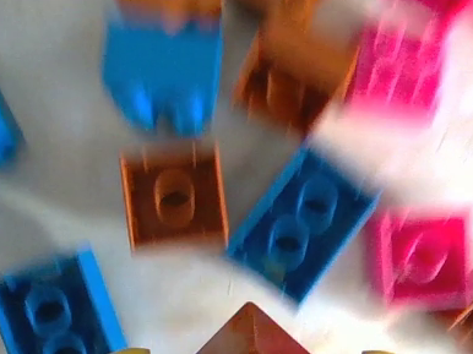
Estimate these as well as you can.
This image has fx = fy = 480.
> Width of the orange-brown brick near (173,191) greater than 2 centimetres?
Yes.
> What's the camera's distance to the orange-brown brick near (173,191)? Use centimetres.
15.9 centimetres.
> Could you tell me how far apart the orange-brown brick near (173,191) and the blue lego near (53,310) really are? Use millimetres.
55 millimetres.
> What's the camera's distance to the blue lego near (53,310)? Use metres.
0.157 metres.
